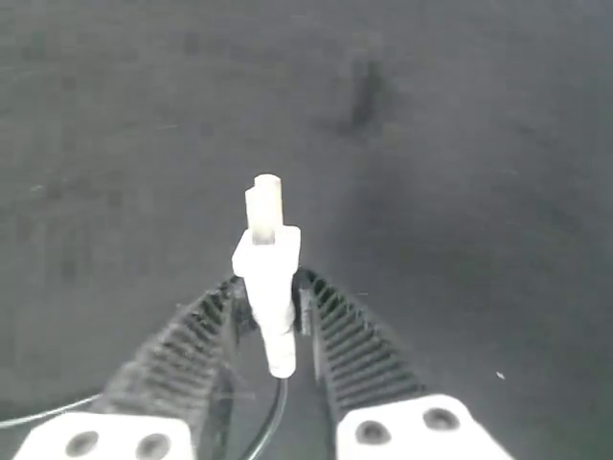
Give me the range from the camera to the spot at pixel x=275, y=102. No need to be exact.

roughly 0.17 m

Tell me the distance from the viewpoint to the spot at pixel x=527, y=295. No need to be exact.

roughly 0.18 m

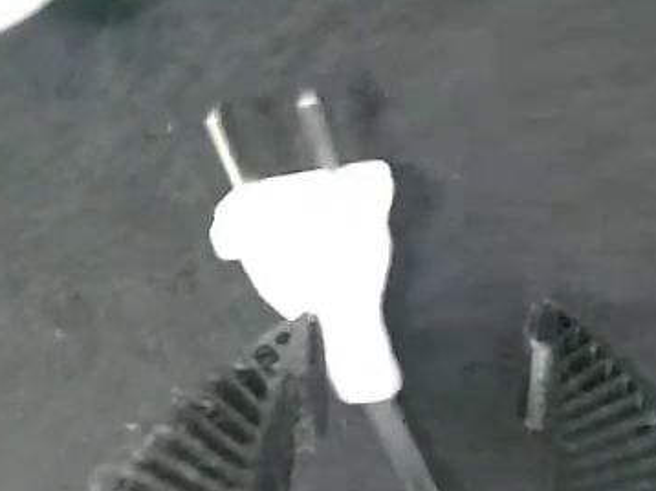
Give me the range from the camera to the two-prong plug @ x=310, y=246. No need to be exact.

roughly 0.11 m

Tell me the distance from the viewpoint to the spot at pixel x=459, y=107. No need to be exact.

roughly 0.11 m

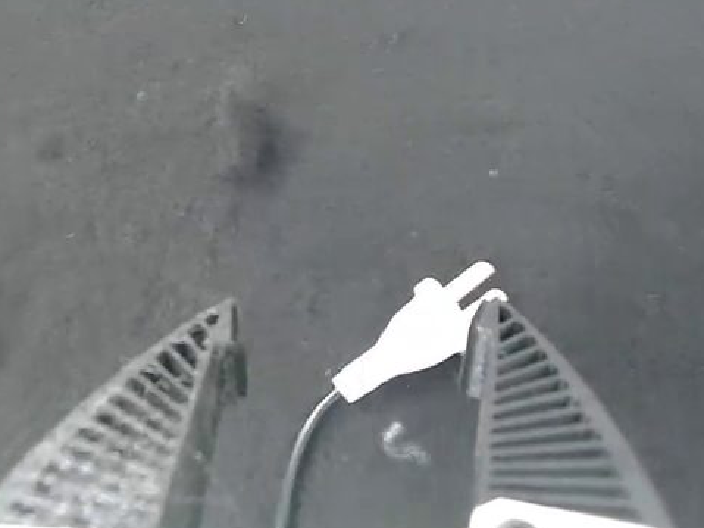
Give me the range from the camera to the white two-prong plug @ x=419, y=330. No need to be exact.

roughly 0.19 m

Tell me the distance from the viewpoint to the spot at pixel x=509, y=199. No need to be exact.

roughly 0.21 m

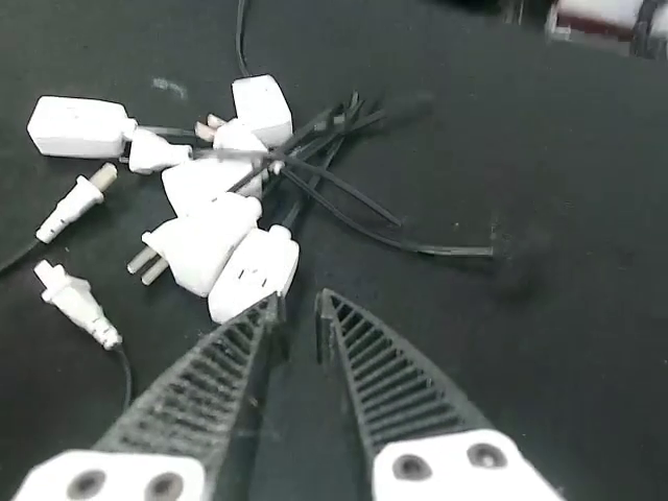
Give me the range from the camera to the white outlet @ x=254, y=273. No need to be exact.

roughly 0.23 m

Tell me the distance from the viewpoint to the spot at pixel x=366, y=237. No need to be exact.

roughly 0.27 m

